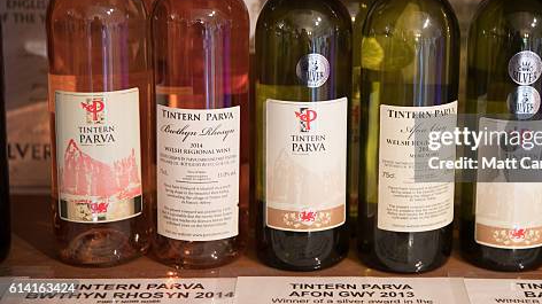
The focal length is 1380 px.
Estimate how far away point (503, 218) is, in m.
1.075
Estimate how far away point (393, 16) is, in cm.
106.3
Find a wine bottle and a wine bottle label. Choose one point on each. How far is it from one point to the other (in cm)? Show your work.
Wine bottle: pixel (303, 94), depth ≈ 105.3 cm
Wine bottle label: pixel (98, 155), depth ≈ 106.3 cm
Gap across the image ≈ 16.6 cm
Depth gap = 106.3 - 105.3 = 1.0 cm
Straight-line distance = √(gap across the image² + depth gap²) = √(16.6² + 1.0²) = 16.6 cm
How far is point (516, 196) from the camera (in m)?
1.072
